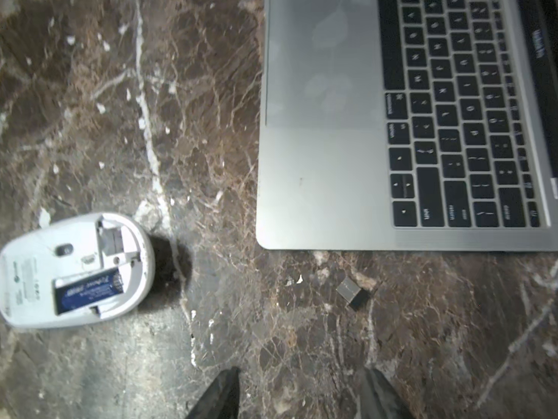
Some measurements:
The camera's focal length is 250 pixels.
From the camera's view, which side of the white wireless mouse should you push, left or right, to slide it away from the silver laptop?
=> Right
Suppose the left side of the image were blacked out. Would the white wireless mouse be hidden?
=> Yes
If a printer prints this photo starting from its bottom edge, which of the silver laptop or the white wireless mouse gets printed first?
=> The white wireless mouse
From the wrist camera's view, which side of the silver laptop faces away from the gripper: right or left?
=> Right
